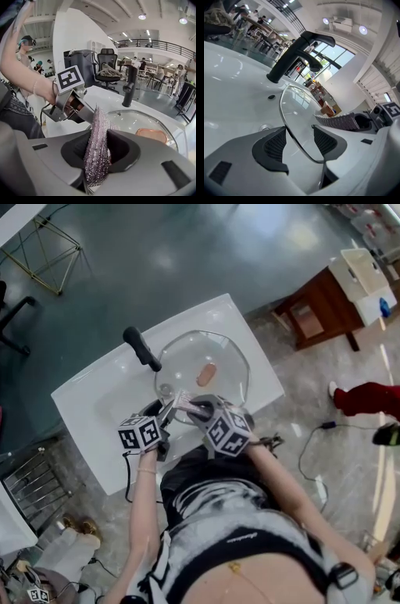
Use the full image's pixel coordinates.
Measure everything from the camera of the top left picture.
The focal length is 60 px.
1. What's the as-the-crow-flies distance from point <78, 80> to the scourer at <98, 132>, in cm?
about 11.9 cm
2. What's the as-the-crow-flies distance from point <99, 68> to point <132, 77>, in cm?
about 135.3 cm
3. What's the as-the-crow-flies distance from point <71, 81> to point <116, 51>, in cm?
about 443.8 cm
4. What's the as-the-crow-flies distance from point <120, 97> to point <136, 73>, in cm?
about 17.2 cm
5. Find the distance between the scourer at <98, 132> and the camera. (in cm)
about 7.7 cm
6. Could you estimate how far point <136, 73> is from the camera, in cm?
about 18.6 cm
